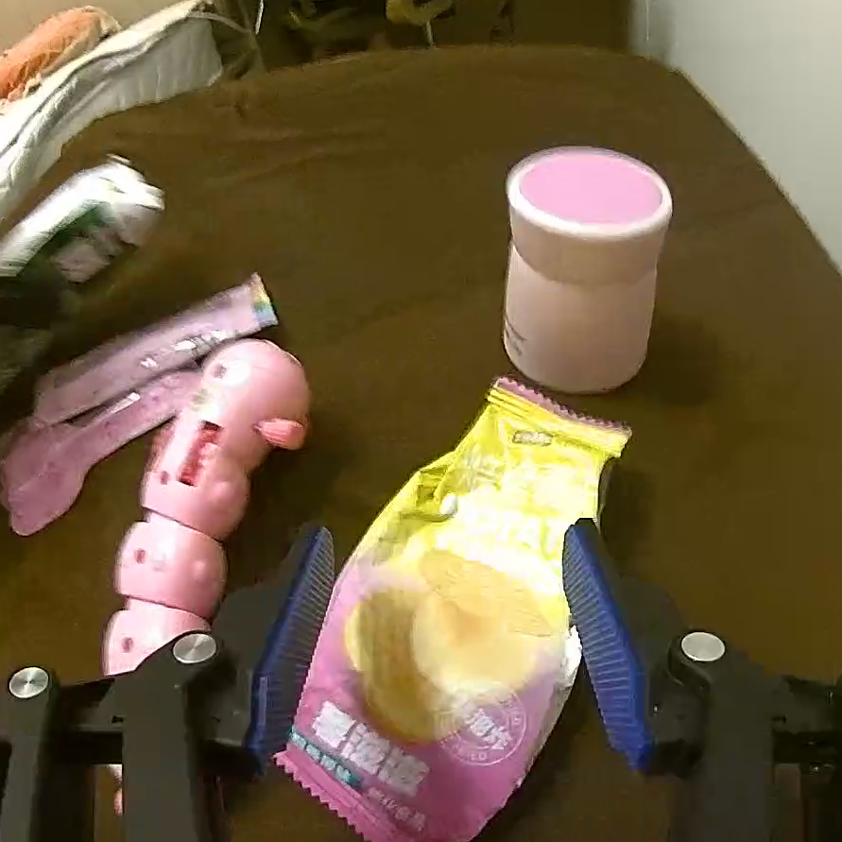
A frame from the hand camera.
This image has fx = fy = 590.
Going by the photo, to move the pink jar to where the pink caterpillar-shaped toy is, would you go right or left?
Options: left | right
left
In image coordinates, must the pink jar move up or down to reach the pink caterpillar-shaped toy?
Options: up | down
down
